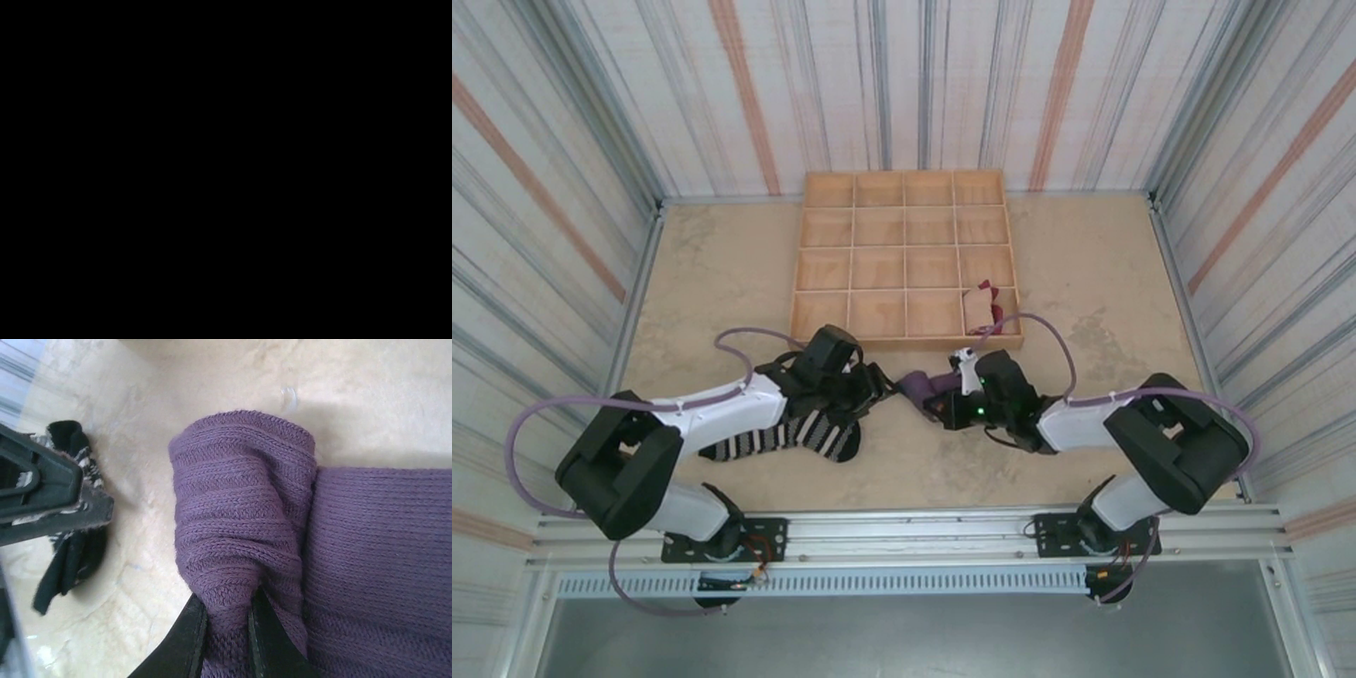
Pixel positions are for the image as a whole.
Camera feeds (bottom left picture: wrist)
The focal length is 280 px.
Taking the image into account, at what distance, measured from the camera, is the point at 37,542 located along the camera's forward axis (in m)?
0.299

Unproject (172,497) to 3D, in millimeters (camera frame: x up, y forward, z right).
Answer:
(6, 167, -32)

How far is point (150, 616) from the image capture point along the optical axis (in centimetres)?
15.8

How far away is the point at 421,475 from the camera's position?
7.9 cm

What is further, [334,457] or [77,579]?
[77,579]

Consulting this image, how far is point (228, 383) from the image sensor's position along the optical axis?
0.157 metres

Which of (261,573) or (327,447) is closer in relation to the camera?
(261,573)

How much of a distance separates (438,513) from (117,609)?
17.7 centimetres

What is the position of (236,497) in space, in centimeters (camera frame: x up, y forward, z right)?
(0.3, 8.4, 0.4)

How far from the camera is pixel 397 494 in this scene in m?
0.082

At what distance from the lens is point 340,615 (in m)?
0.088

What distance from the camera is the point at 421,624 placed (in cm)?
7.5

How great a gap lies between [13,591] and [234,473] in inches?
13.88

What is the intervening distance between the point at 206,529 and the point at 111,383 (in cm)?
24.3

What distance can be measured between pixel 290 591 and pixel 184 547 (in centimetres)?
3.6

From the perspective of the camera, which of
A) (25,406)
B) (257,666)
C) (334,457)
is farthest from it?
(25,406)

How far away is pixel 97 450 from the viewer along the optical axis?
252mm

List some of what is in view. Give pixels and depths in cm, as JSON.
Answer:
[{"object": "rolled purple sock", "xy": [240, 516], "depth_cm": 8.3}]
